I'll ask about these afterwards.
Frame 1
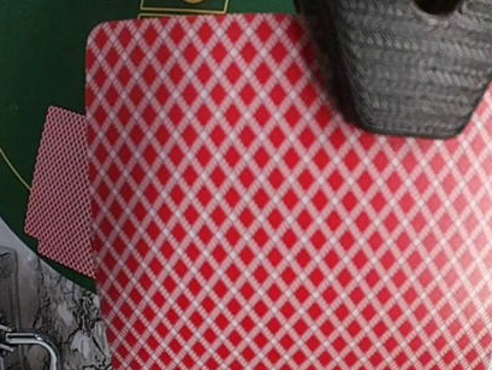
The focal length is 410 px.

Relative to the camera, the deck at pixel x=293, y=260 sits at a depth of 5.5 cm.
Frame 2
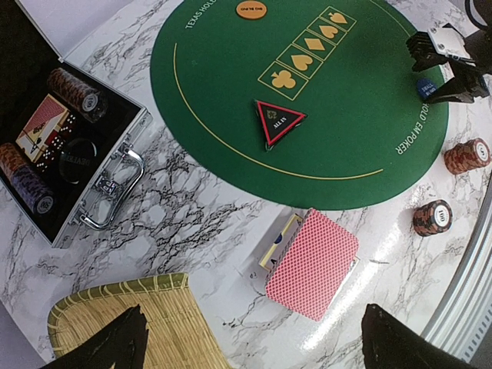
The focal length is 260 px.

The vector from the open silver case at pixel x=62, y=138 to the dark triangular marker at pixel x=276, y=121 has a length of 28.9 cm.
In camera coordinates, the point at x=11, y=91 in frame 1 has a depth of 25.2 cm.
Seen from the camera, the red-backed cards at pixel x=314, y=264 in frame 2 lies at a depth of 24.1 cm.
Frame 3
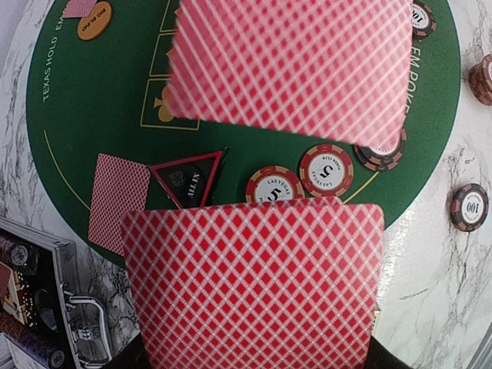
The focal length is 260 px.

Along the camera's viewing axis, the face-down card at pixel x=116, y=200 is 21.4 cm out.
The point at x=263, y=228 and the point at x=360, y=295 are 2.9 cm apart.
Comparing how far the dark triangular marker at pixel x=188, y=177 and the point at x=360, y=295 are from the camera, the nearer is the point at x=360, y=295.
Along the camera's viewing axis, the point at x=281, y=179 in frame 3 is 17.7 cm out.
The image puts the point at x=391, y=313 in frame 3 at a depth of 18.4 cm.
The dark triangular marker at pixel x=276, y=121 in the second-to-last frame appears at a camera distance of 29.8 cm.
